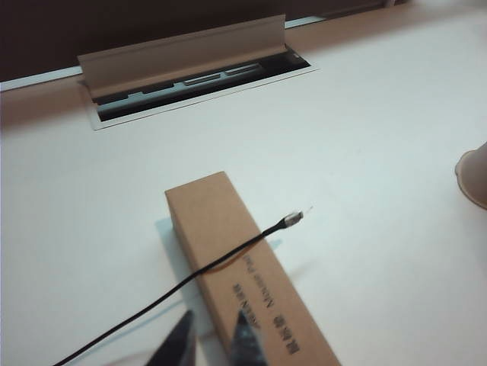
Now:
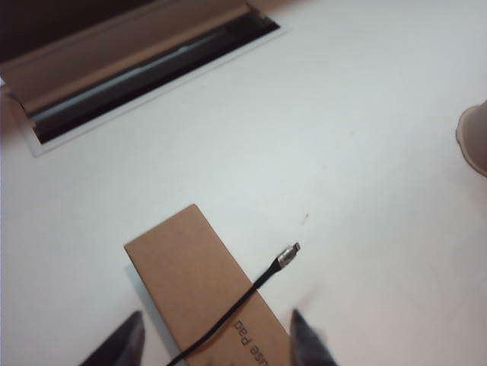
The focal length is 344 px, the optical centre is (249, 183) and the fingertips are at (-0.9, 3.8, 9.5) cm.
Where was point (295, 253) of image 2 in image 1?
[299, 219]
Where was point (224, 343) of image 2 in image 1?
[233, 269]
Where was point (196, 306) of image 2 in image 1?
[215, 240]
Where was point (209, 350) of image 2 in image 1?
[221, 272]
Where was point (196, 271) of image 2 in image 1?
[218, 217]
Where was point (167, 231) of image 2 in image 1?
[199, 185]
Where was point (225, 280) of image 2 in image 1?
[240, 226]
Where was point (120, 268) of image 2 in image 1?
[152, 221]
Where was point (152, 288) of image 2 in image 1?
[183, 223]
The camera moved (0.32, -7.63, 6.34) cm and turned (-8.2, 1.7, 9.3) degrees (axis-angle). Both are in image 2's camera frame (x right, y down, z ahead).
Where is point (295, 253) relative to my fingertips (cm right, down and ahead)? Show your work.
In image 1: (299, 219)
Lens distortion: small
Without the rotation = (299, 219) rotated by (8.2, -1.7, -9.3) degrees = (290, 162)
Disparity in y = 162 - 253 = -91 px
Pixels from centre = 162 - 183 = -21 px
Depth = (focal length · move down - pixels from centre · move ahead) / disparity = (344 · (-7.63) - (-21) · 6.34) / (-91) = (-2624.72 - (-133.14)) / (-91) = -2491.58 / (-91) = 27.4 cm
Right of the camera = (x - centre x) · depth / focal length = (295 - 249) · 27.4 / 344 = 3.7 cm
Down from the camera = (y - centre y) · depth / focal length = (253 - 183) · 27.4 / 344 = 5.6 cm
From the fingertips = (right, down, depth) - fingertips = (3.7, 5.6, 27.4) - (-0.9, 3.8, 9.5) = (4.6, 1.8, 17.9) cm
Between the fingers? no
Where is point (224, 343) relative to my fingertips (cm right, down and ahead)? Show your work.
In image 1: (233, 269)
Lens distortion: small
Without the rotation = (233, 269) rotated by (8.2, -1.7, -9.3) degrees = (233, 221)
Disparity in y = 221 - 343 = -122 px
Pixels from centre = 221 - 183 = 38 px
Depth = (focal length · move down - pixels from centre · move ahead) / disparity = (344 · (-7.63) - 38 · 6.34) / (-122) = (-2624.72 - 240.92) / (-122) = -2865.64 / (-122) = 23.5 cm
Right of the camera ≈ -1.7 cm
Down from the camera ≈ 10.7 cm
From the fingertips = (right, down, depth) - fingertips = (-1.7, 10.7, 23.5) - (-0.9, 3.8, 9.5) = (-0.8, 6.9, 14.0) cm
Between the fingers? no
